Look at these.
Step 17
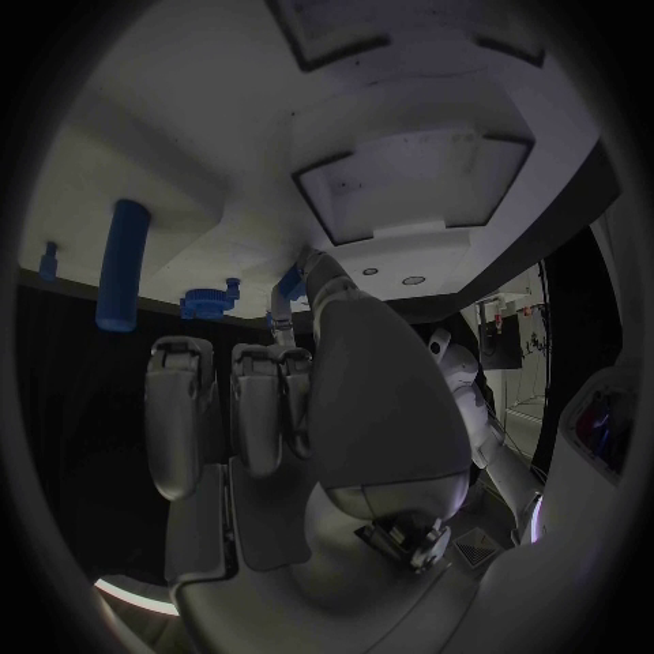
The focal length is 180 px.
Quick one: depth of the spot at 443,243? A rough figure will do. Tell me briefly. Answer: It's roughly 10cm from the lens.
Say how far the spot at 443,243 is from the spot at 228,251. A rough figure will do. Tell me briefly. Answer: ~15cm
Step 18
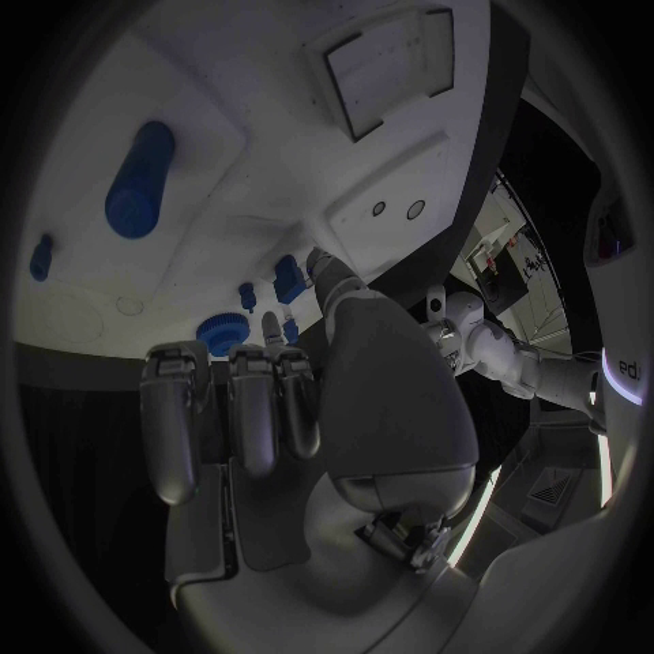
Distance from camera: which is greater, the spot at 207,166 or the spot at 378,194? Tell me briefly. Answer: That would be the spot at 378,194.
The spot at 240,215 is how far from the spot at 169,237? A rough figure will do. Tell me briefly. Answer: ~4cm
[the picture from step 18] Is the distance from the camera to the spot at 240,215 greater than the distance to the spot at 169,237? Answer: yes
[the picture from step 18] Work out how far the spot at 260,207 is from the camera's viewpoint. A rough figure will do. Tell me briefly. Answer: Around 10cm.
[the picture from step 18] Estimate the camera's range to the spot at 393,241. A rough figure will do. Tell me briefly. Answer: 19cm from the camera.
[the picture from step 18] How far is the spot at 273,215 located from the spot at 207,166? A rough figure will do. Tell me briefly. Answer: Around 6cm, point to point.
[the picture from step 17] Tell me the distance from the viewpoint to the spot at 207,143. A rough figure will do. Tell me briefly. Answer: Around 4cm.
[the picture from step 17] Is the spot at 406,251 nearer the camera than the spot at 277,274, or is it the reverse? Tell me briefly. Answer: The spot at 406,251, it seems.
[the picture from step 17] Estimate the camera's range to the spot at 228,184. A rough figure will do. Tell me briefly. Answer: It's 6cm away.
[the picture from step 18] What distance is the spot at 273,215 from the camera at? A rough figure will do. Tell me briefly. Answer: The camera is 11cm from the spot at 273,215.
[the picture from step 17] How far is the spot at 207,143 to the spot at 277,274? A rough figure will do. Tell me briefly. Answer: Estimated: 12cm.
